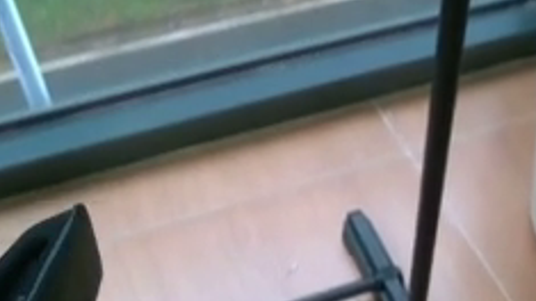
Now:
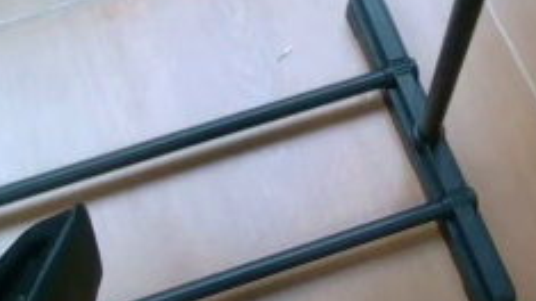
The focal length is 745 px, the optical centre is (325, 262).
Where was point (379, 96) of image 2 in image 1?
[372, 299]
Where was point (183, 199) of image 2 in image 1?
out of view
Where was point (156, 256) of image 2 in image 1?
out of view
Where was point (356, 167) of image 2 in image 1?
out of view
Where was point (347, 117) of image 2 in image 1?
out of view
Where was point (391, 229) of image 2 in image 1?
out of view
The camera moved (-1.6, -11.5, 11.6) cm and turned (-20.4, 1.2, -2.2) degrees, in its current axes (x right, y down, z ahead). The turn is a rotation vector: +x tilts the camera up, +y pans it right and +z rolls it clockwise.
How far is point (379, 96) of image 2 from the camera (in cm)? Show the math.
In image 1: (372, 299)
Lens distortion: small
Corrected for the turn = (372, 299) rotated by (20.4, -1.2, 2.2) degrees = (362, 28)
Disparity in y = 28 − 96 = -68 px
Pixels from centre = 28 − 262 = -234 px
Depth = (focal length × move down − pixels from centre × move ahead) ÷ disparity = (745 × (-11.5) − (-234) × 11.6) ÷ (-68) = (-8567.5 − (-2714.4)) ÷ (-68) = -5853.1 ÷ (-68) = 86.1 cm
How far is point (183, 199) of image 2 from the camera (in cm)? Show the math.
In image 1: out of view, so can't triangulate
Depth by eye ≈ 82.3 cm
